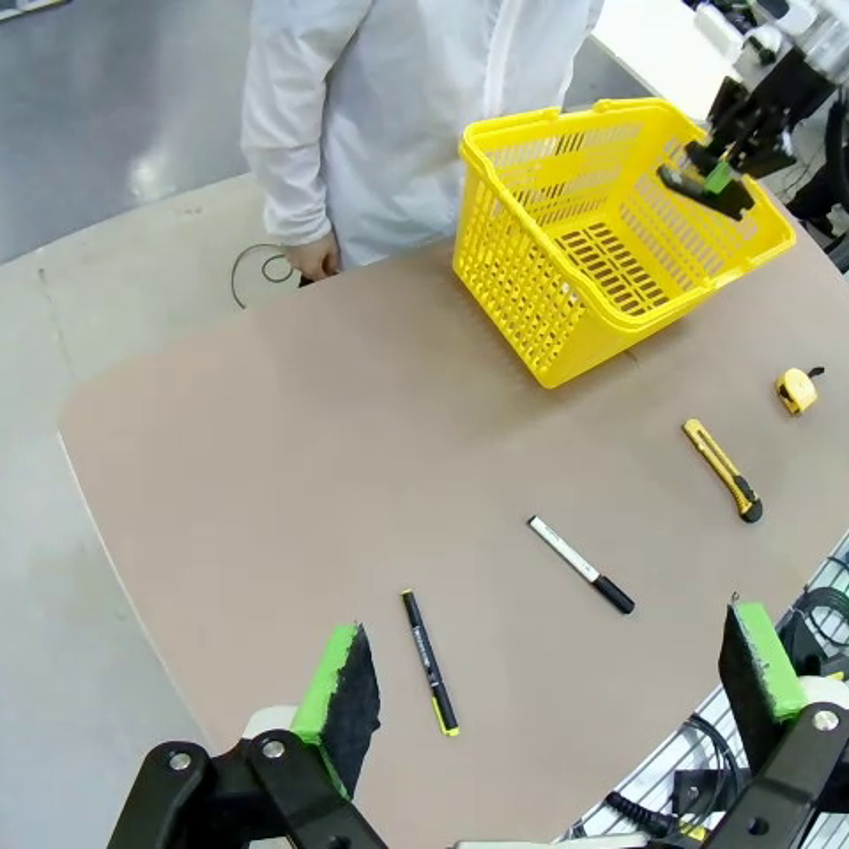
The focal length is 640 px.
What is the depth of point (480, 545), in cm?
59.5
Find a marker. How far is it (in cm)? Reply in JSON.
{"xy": [602, 584], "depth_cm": 61.1}
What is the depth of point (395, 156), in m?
0.73
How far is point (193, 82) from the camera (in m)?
1.93
